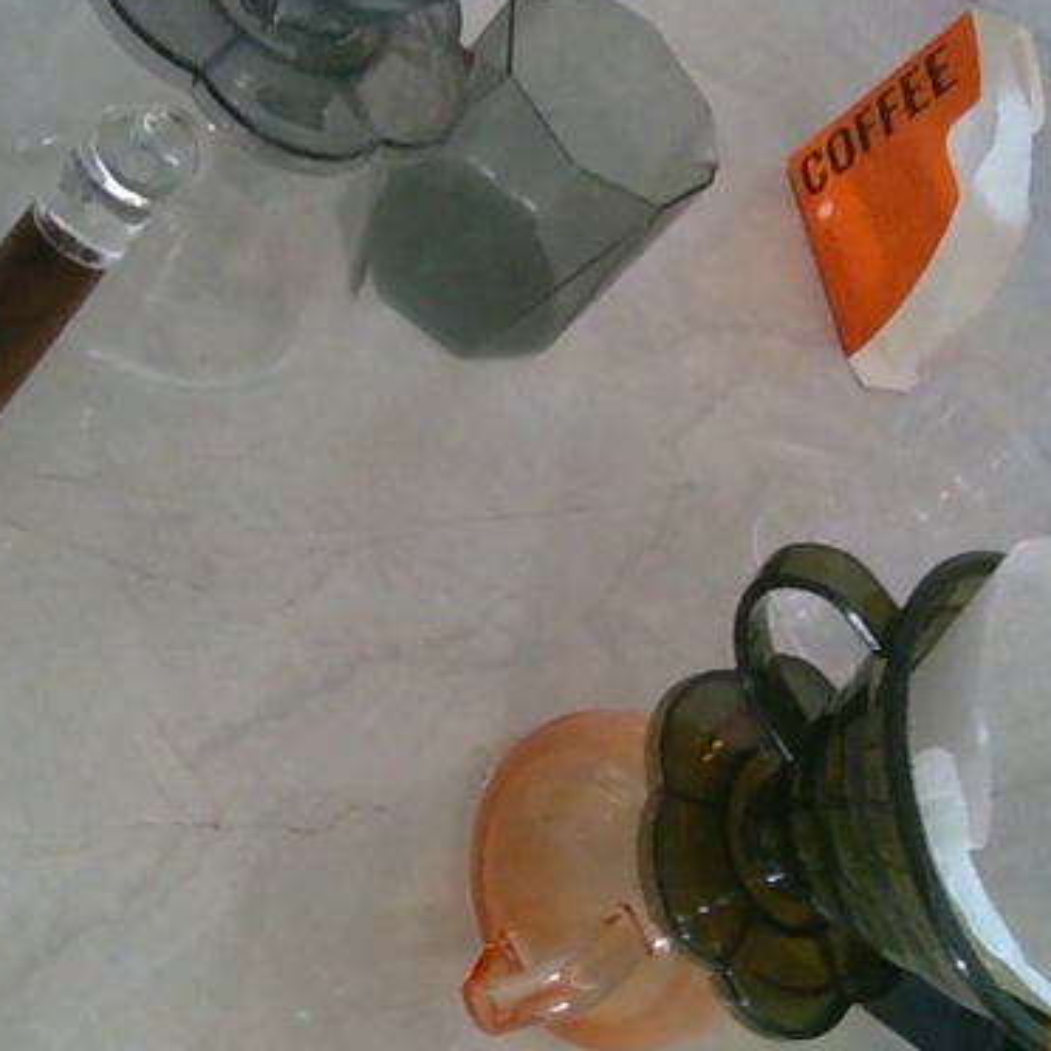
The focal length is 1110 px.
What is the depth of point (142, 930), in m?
0.280
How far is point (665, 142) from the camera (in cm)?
34.7
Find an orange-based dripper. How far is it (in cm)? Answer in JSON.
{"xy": [574, 959], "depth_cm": 27.5}
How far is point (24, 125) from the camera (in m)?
0.337
